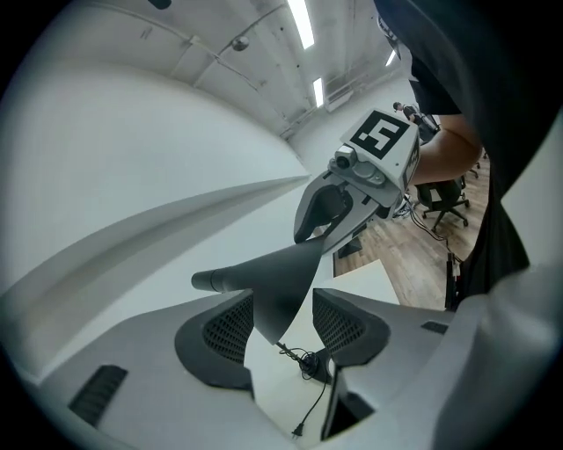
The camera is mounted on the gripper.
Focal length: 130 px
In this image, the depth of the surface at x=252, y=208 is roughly 1.048 metres.
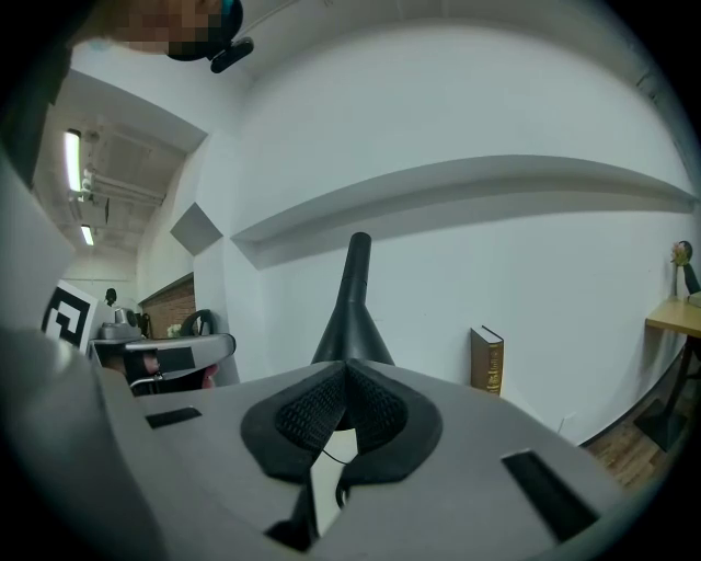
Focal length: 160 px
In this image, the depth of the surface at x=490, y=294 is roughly 0.467 metres.
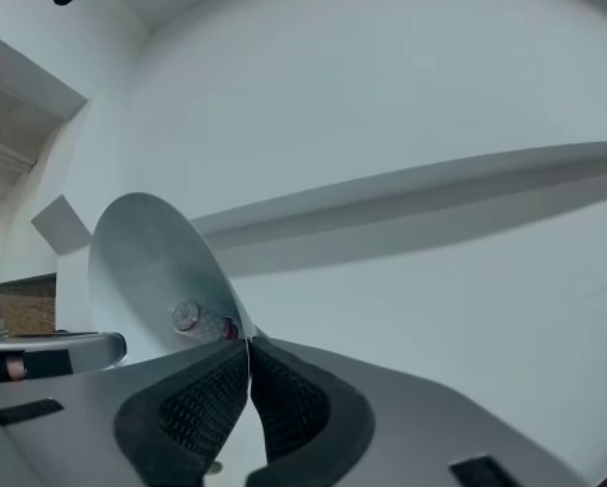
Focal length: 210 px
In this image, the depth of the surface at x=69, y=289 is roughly 0.505 metres.
